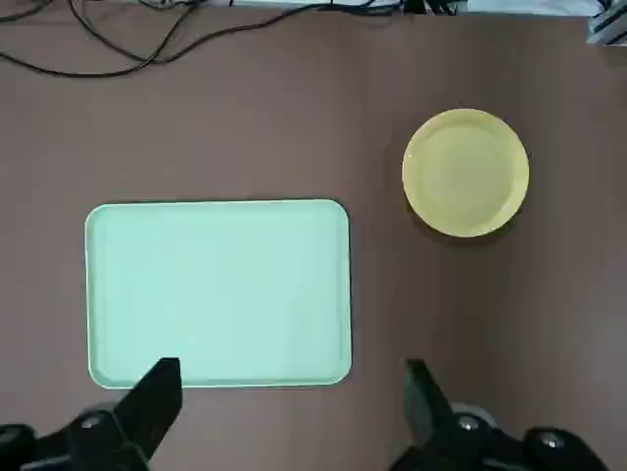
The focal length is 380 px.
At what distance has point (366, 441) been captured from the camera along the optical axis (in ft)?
1.819

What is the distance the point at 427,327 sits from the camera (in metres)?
0.560

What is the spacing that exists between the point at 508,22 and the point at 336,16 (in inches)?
10.29

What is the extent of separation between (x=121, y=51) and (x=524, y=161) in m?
0.615

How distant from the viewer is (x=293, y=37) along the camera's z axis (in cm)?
56.5

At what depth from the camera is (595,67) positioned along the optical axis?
1.869ft

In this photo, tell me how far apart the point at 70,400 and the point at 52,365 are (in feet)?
0.188

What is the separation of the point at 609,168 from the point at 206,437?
72.1 centimetres

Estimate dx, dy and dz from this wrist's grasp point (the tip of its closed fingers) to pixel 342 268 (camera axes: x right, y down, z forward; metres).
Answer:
(0.048, -0.011, 0.403)

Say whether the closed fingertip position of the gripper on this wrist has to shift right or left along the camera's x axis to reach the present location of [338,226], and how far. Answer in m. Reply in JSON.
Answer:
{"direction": "right", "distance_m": 0.042}

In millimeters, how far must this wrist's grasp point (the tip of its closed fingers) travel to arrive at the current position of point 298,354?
416

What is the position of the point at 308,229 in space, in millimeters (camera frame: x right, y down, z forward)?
(-10, -17, 559)

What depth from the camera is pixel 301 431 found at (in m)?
0.553

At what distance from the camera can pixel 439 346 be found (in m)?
0.560

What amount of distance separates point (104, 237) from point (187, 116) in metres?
0.216

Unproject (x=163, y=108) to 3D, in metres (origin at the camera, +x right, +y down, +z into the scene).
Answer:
(-0.225, -0.196, 0.559)

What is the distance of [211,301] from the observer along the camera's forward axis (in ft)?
1.818

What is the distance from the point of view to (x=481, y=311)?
22.10 inches

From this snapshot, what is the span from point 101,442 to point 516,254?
1.945 ft

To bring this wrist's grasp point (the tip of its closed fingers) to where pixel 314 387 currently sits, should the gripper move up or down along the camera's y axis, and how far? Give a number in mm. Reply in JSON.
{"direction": "down", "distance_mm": 163}

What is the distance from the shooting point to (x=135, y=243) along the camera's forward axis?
0.554m

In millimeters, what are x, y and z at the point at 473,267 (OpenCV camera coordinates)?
(235, 39, 563)
